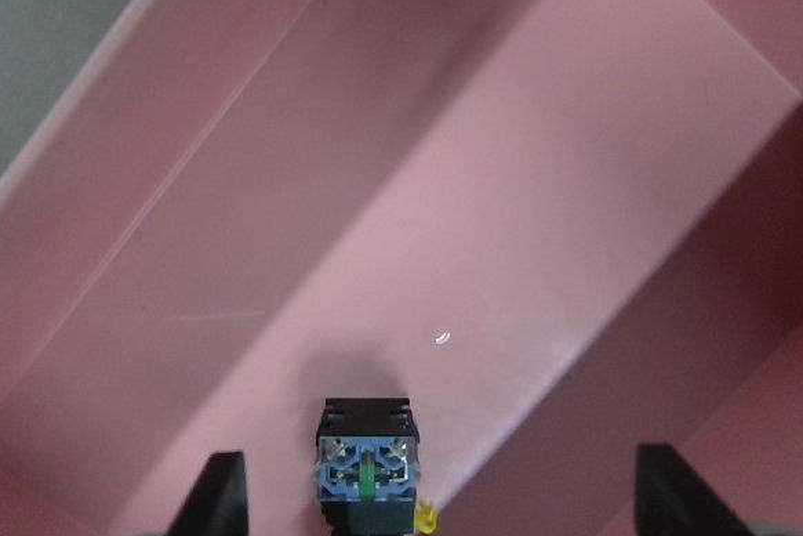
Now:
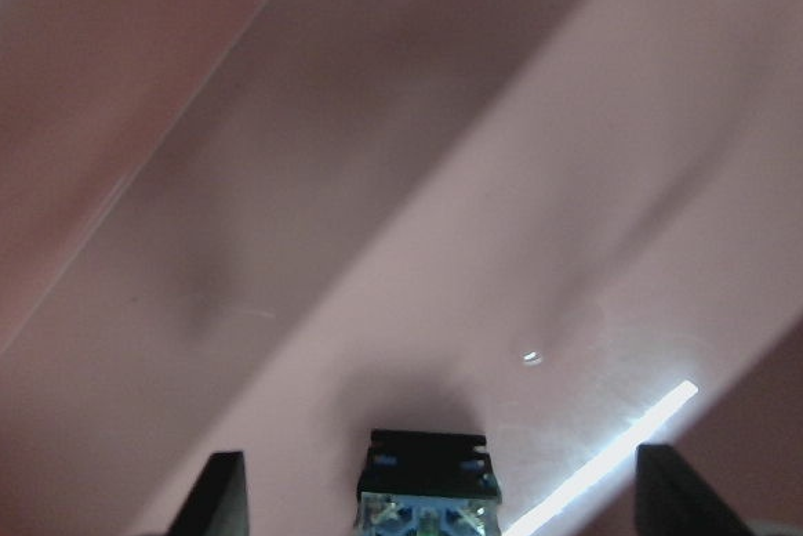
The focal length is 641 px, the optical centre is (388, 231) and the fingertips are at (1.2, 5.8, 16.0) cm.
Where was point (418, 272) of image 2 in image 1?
[356, 279]
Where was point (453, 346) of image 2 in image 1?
[383, 332]
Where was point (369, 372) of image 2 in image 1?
[322, 353]
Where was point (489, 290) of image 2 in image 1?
[408, 291]
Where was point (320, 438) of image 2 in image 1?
[288, 404]
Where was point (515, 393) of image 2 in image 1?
[429, 365]
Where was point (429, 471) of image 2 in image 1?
[367, 421]
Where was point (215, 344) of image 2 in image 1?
[207, 339]
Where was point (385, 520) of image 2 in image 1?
[336, 456]
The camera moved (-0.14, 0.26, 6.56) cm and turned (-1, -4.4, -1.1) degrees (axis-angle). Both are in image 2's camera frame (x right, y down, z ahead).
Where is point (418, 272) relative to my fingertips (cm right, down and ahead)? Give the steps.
Match in image 1: (356, 279)
Lens distortion: small, but the parallax is too slight for a reliable depth
Depth ≈ 17.1 cm
Right of the camera = (x − centre x) × depth / focal length = (418 − 388) × 17.1 / 641 = 0.8 cm
Down from the camera = (y − centre y) × depth / focal length = (272 − 231) × 17.1 / 641 = 1.1 cm
From the fingertips = (right, down, depth) − fingertips = (0.8, 1.1, 17.1) − (1.2, 5.8, 16.0) = (-0.4, -4.7, 1.1) cm
Is that point where the fingertips would close? no
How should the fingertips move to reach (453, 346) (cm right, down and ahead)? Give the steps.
Match in image 1: (383, 332)
Lens distortion: small
Without the rotation = (383, 332) rotated by (1, 4.4, 1.1) degrees = (430, 321)
Shift in y = 321 − 346 = -25 px
Pixels from centre = 321 − 231 = 90 px
Depth = (focal length × move down − pixels from centre × move ahead) / shift = (641 × 0.26 − 90 × 6.56) / (-25) = (166.66 − 590.4) / (-25) = -423.74 / (-25) = 16.9 cm
Right of the camera = (x − centre x) × depth / focal length = (453 − 388) × 16.9 / 641 = 1.7 cm
Down from the camera = (y − centre y) × depth / focal length = (346 − 231) × 16.9 / 641 = 3.0 cm
From the fingertips = (right, down, depth) − fingertips = (1.7, 3.0, 16.9) − (1.2, 5.8, 16.0) = (0.5, -2.8, 0.9) cm
Is that point where the fingertips would close? no
